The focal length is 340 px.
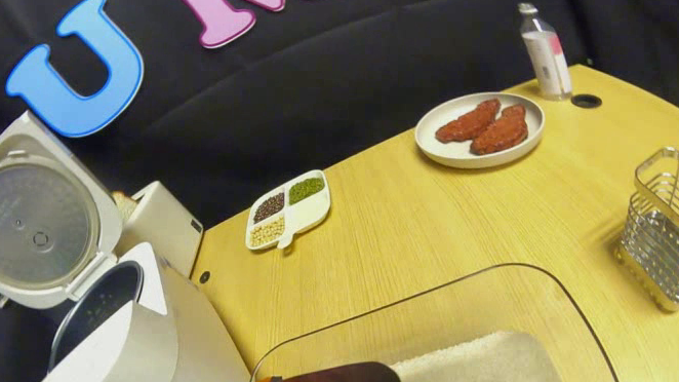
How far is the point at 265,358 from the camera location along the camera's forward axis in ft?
1.015

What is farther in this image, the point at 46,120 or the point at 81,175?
the point at 46,120

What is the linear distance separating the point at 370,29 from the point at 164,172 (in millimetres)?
526

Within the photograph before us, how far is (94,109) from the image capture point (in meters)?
0.505

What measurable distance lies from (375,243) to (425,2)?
0.560 meters

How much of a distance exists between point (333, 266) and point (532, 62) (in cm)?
49.4

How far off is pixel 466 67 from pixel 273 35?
1.324 ft

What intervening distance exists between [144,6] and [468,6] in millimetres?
646

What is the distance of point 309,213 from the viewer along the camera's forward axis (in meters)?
0.493

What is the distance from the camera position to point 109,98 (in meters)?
0.507

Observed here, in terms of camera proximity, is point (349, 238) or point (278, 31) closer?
point (349, 238)

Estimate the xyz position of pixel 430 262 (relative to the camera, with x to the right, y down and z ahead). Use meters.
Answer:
(0.097, 0.082, 0.330)

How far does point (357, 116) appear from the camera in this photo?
65.1 cm

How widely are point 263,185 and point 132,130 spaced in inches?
12.06

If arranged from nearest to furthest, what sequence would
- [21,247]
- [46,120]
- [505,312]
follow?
[505,312] → [21,247] → [46,120]

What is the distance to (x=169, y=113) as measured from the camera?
56.4cm

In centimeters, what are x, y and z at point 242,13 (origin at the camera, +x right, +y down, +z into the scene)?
(-16.2, -37.9, 50.7)

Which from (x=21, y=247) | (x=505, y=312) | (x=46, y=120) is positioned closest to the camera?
(x=505, y=312)

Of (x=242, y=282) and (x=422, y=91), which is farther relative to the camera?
(x=422, y=91)

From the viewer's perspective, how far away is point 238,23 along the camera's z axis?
0.515 metres

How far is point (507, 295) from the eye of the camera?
10.00 inches

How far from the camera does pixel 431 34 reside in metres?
0.593

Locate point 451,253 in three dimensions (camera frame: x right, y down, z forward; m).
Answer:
(0.119, 0.070, 0.327)
